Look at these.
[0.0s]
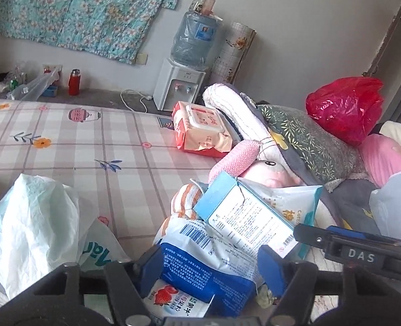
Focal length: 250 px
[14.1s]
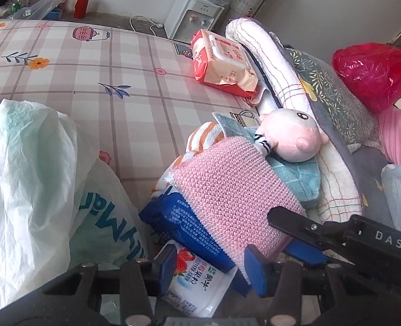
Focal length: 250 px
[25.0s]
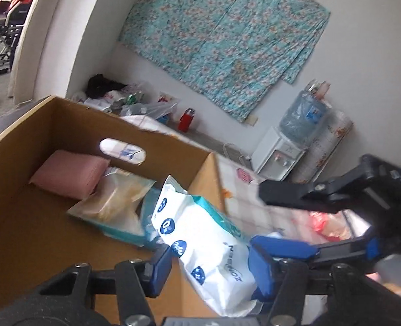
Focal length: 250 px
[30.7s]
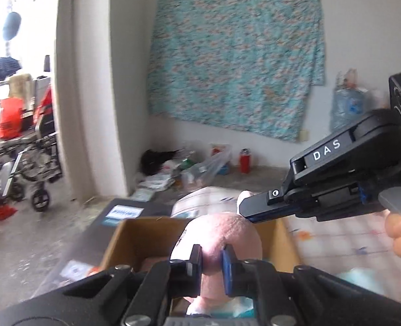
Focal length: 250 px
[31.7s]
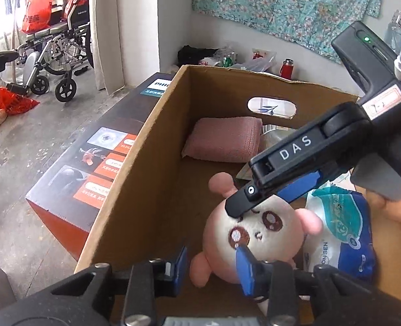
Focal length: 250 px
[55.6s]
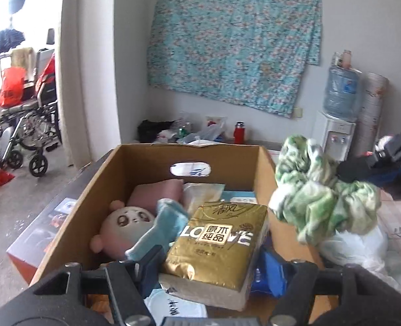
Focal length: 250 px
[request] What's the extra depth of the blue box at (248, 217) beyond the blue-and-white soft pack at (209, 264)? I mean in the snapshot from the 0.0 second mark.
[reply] 52 millimeters
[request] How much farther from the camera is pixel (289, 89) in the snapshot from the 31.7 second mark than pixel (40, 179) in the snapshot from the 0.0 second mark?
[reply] 144 millimeters
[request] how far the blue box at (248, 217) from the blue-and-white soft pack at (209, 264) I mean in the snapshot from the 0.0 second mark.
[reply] 80 millimeters
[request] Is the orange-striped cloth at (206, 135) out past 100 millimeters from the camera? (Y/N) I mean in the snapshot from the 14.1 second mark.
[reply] Y
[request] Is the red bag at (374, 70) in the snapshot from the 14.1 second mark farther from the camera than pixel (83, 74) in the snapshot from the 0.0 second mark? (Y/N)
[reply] N
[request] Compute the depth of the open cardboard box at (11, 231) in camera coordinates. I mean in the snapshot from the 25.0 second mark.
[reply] 234 millimeters
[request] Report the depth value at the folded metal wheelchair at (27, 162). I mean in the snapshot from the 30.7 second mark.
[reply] 1446 millimeters
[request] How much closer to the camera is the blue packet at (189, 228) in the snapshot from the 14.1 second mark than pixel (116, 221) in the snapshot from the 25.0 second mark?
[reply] 109 millimeters
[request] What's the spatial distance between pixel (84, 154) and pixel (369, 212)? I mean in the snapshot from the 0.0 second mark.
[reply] 678 millimeters
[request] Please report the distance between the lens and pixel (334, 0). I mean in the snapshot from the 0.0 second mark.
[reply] 1651 millimeters
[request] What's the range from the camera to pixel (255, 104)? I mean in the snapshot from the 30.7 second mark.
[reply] 1846 millimeters
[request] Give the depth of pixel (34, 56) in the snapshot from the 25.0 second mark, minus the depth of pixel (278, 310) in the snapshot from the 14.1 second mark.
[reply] 1114 millimeters
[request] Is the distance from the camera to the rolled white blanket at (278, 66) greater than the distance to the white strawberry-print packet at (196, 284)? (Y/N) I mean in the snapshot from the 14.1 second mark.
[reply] Y
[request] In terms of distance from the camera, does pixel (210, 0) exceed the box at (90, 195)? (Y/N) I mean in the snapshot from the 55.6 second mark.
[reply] Y
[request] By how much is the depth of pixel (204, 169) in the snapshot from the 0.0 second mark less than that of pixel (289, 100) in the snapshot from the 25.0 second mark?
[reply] 1362 millimeters
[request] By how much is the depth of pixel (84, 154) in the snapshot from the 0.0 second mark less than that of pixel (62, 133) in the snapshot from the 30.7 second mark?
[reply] 977 millimeters
